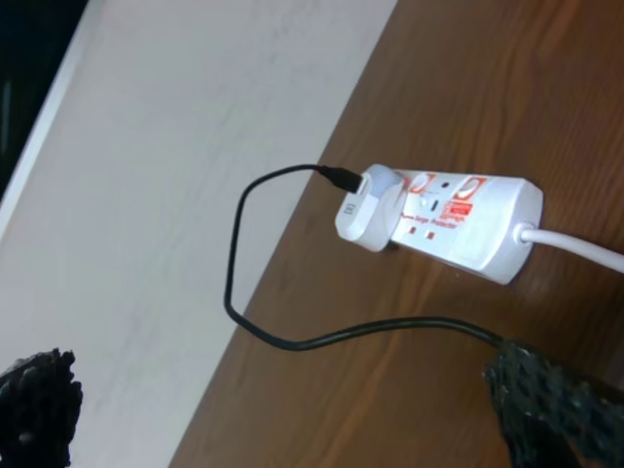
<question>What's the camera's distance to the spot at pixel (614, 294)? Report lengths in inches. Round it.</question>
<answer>8 in.</answer>
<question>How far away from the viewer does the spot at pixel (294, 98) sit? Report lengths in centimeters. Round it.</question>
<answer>61 cm.</answer>
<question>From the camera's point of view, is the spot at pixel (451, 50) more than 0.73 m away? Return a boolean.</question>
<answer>False</answer>
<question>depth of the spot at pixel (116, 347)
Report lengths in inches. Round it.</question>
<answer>23 in.</answer>
